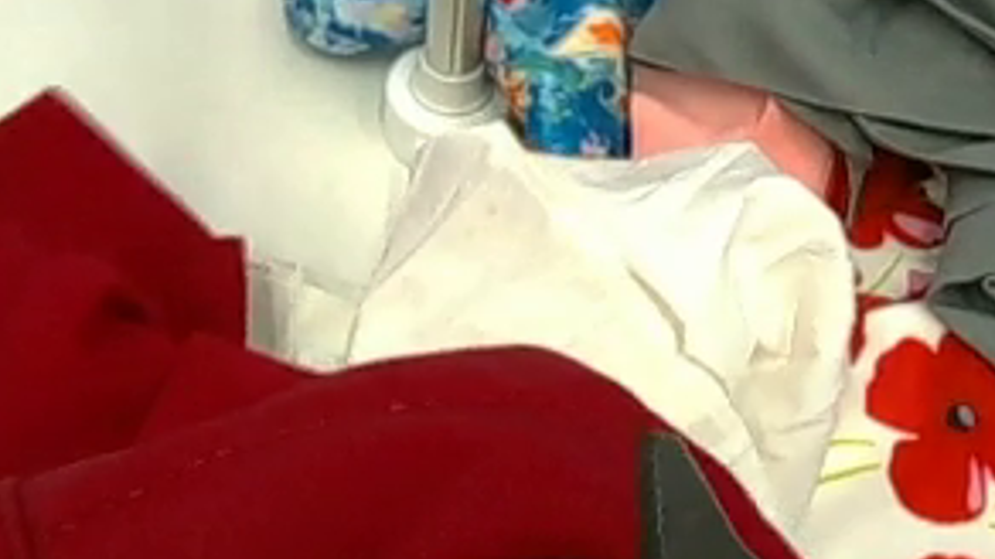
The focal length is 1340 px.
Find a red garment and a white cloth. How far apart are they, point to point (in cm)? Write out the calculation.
Red garment: pixel (63, 420), depth ≈ 39.5 cm
White cloth: pixel (683, 274), depth ≈ 40.8 cm
Offset in the image plane ≈ 19.0 cm
Depth offset = 40.8 - 39.5 = 1.3 cm
Total distance = sqrt(offset in the image plane^2 + depth offset^2) = sqrt(19.0^2 + 1.3^2) = 19.0 cm
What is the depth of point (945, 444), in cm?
44.0
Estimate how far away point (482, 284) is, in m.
0.427
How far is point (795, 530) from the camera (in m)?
0.422
